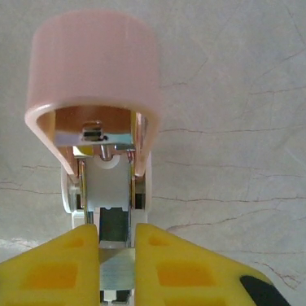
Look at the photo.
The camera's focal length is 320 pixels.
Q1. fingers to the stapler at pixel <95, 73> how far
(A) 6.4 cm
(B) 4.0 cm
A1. A

